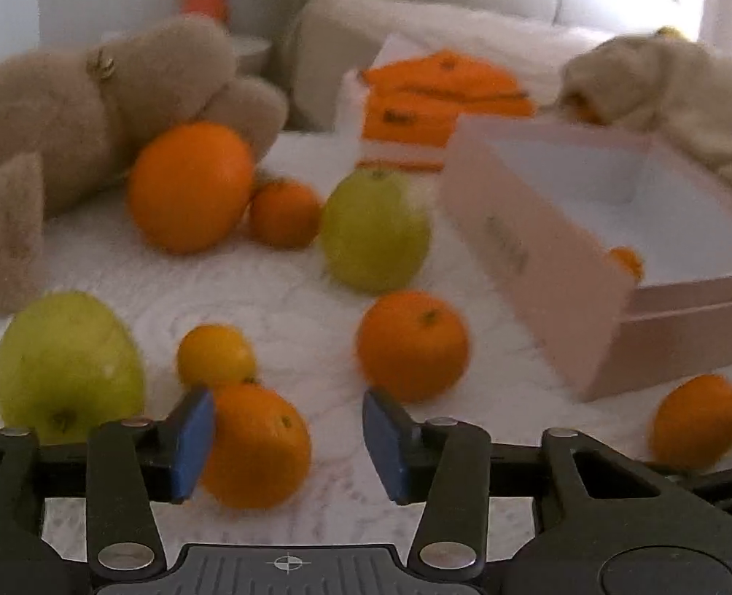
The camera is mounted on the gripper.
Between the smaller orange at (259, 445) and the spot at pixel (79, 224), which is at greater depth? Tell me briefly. The spot at pixel (79, 224) is further.
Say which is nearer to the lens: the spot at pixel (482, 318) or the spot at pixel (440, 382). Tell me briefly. It's the spot at pixel (440, 382).
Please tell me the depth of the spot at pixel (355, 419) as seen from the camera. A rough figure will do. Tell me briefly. Looks like 206 mm.
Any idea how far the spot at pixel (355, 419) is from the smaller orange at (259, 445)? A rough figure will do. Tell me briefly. It's about 67 mm.
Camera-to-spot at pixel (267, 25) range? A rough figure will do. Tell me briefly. Around 1491 mm.
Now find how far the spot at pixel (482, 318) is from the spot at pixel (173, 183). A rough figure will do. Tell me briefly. Approximately 173 mm.
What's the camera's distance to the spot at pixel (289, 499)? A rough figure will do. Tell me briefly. Close to 170 mm.
